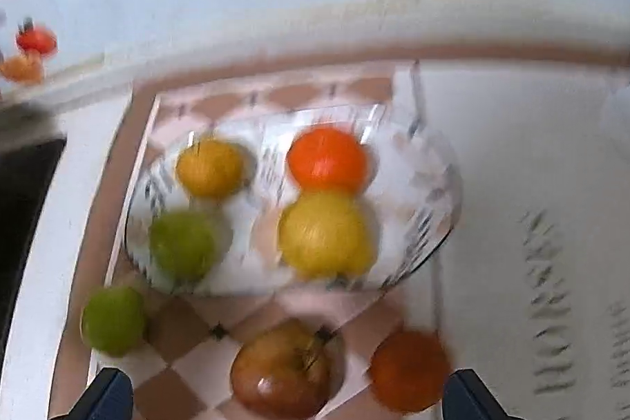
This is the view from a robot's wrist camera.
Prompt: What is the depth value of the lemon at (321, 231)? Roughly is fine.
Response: 27 cm.

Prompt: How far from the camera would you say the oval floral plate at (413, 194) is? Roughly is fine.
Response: 33 cm.

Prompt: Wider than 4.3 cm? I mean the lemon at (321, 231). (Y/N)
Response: Y.

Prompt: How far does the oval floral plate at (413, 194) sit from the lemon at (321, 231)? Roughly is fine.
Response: 10 cm.

